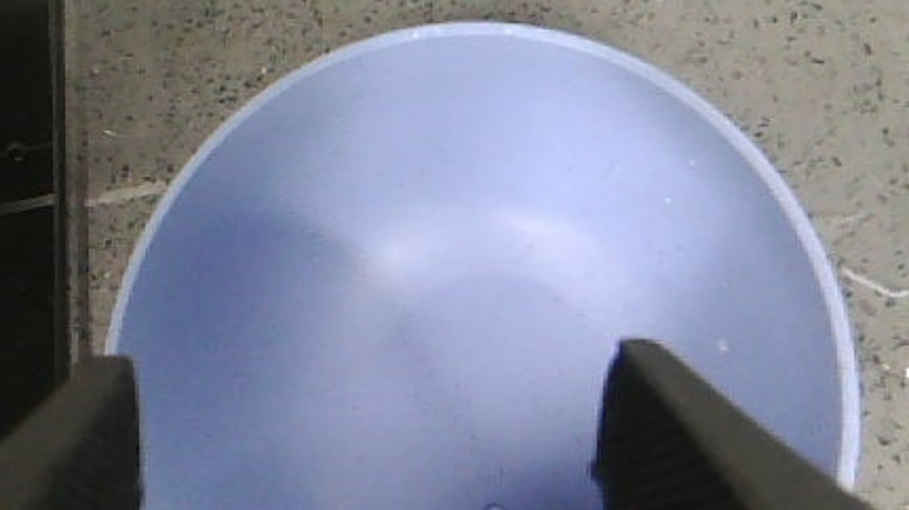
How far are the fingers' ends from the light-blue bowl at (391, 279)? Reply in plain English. roughly 16.4 cm
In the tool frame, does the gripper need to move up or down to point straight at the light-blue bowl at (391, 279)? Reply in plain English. Move the gripper down.
